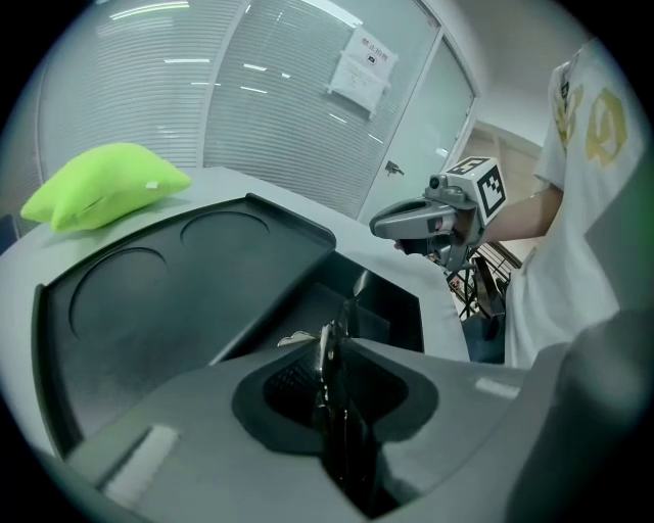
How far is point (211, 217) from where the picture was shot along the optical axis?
0.137 m

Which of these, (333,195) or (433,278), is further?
(333,195)

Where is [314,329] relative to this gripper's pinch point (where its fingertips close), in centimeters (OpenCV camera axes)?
(-2.2, 1.6, 4.2)

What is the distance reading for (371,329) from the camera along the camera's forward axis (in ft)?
0.556

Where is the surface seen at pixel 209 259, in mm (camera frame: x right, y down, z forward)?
(-87, -2, 98)

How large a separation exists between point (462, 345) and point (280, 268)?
1.019 ft

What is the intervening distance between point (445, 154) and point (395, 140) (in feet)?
2.604

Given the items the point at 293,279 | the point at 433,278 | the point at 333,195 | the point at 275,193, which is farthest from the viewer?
the point at 333,195

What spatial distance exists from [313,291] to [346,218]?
1.103 ft

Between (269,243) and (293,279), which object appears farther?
(269,243)

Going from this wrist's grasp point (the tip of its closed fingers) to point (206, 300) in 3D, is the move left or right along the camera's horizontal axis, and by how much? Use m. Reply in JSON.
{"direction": "left", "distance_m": 0.080}

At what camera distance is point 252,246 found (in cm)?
12.4

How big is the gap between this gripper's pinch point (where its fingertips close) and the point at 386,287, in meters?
0.085

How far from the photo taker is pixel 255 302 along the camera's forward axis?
0.285 feet

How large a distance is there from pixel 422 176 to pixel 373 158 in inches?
26.53

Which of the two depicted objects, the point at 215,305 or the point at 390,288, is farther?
the point at 390,288

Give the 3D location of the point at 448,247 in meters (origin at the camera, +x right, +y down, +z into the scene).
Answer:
(0.179, -0.022, 0.196)

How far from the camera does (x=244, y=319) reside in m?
0.077

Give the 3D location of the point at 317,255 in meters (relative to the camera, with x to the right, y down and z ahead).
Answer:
(-0.010, -0.006, 0.142)

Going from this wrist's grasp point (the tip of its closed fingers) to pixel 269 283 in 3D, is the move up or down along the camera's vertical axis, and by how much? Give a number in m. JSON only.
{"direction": "up", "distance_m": 0.039}

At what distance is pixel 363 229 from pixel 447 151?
1.684m

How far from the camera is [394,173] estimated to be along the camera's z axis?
3.523ft

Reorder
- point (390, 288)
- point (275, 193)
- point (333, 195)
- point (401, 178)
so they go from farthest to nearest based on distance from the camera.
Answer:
point (401, 178)
point (333, 195)
point (275, 193)
point (390, 288)

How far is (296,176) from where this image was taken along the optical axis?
0.802 metres

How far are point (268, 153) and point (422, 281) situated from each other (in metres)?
0.854

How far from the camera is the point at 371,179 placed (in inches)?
40.80

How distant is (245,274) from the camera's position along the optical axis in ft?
0.328
